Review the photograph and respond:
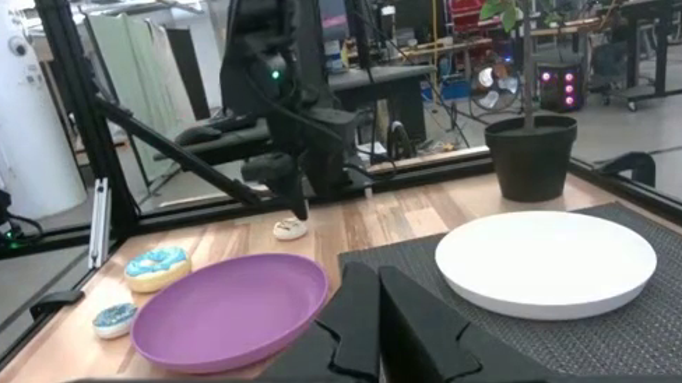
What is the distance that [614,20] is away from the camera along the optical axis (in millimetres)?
3761

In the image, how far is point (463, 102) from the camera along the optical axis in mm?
3687

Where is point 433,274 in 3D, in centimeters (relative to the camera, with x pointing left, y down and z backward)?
(-9.9, 8.9, -48.2)

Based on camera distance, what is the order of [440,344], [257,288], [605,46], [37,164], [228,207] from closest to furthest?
[440,344] → [257,288] → [228,207] → [37,164] → [605,46]

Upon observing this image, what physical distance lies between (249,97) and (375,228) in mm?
256

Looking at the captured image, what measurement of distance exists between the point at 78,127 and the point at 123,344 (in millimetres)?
402

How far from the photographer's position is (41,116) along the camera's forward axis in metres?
2.989

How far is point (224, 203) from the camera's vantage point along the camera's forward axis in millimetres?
795

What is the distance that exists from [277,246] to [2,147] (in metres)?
3.118

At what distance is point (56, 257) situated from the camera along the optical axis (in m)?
0.788

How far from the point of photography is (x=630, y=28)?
3.751m

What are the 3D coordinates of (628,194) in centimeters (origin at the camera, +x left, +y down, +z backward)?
(-36.3, 0.5, -57.5)

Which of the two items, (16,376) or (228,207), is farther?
(228,207)

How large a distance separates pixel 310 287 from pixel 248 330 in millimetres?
80

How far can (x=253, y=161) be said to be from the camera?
1.670 ft

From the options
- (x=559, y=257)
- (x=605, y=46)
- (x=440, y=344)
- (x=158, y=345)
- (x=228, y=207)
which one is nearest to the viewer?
(x=440, y=344)

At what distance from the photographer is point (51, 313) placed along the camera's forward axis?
539 mm

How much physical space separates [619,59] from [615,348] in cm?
429.3

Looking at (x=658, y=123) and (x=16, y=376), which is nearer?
(x=16, y=376)

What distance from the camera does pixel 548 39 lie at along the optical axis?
3910 millimetres

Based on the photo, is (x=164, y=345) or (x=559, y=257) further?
(x=559, y=257)

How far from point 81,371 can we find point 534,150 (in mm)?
566

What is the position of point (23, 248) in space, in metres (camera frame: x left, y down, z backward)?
(0.536, 0.095, -0.748)
